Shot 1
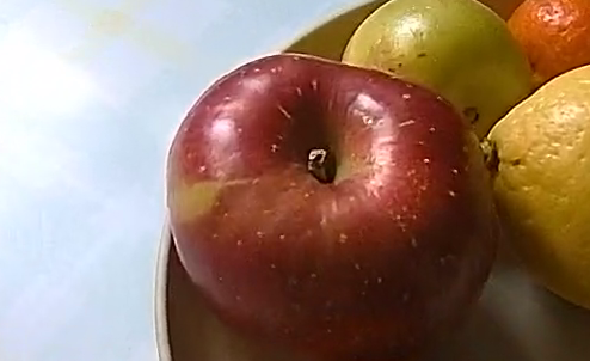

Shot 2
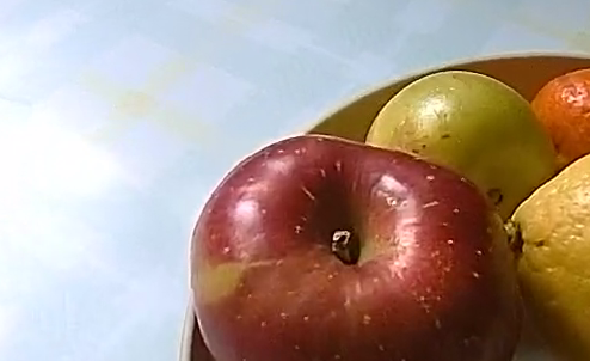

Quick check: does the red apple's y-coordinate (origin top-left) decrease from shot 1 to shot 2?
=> no
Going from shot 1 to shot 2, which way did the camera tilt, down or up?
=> up
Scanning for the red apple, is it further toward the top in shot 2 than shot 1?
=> no
